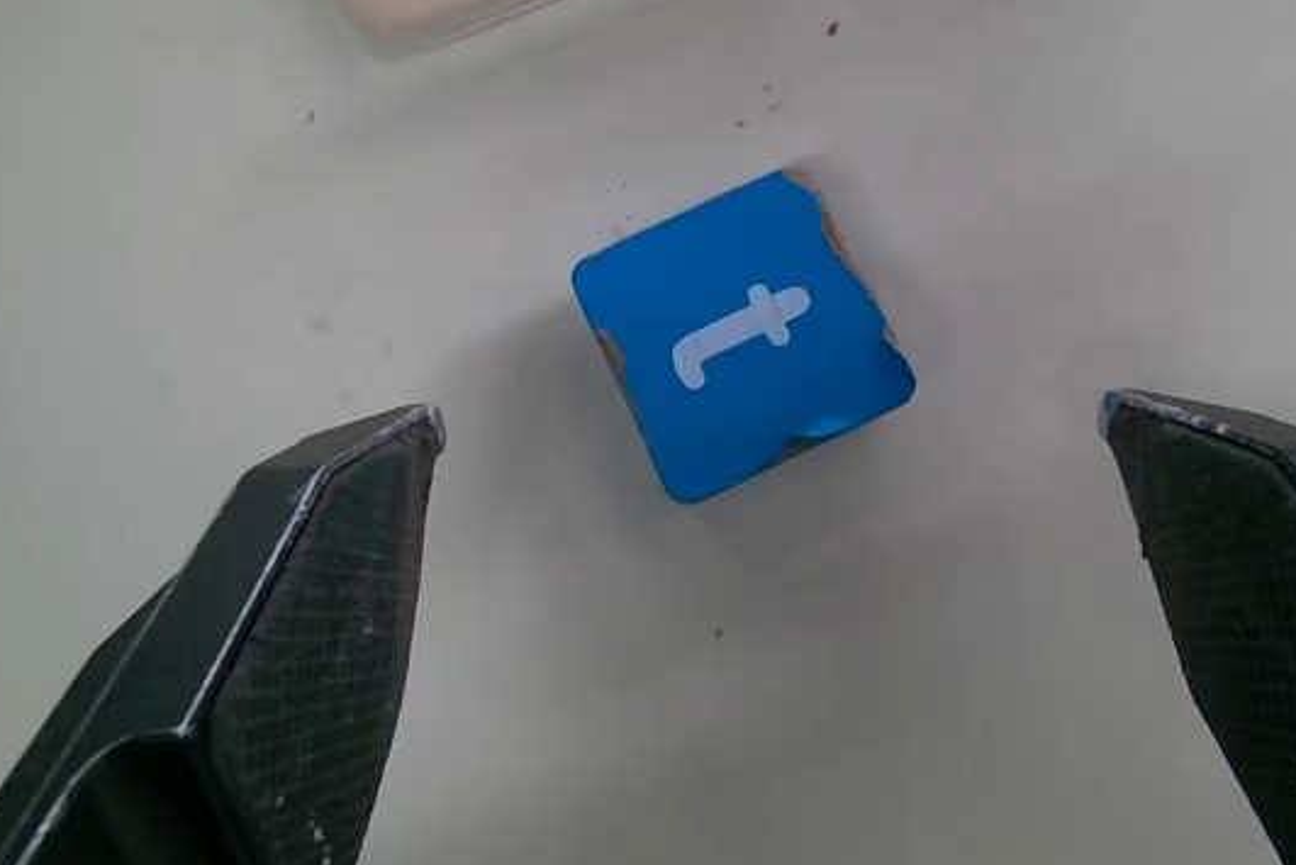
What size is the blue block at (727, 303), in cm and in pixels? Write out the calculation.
Real size ≈ 3.0 cm
Opposite edges: (685, 213), (798, 451)
Size in the image = √((798 - 685)² + (451 - 213)²) = 263 px
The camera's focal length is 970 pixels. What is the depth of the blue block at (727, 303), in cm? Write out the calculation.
Distance = focal length × real size / size in the image = 970 × 3.0 / 263 = 11.1 cm
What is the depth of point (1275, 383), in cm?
11.1
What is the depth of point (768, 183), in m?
0.111
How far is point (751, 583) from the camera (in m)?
0.109
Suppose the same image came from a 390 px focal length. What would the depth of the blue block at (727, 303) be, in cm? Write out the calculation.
Distance = focal length × real size / size in the image = 390 × 3.0 / 263 = 4.4 cm
